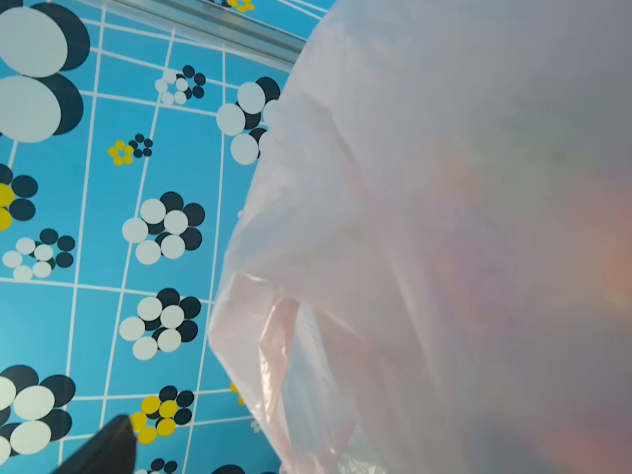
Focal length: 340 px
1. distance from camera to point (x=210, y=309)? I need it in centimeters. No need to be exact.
about 56 centimeters
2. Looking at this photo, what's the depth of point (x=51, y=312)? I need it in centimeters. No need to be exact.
about 46 centimeters
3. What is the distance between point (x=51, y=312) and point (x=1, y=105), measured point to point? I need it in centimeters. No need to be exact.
about 26 centimeters
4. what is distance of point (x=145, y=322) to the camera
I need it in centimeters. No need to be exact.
about 51 centimeters
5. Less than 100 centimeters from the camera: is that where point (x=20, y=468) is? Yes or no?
yes
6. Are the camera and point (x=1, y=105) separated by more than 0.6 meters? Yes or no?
no
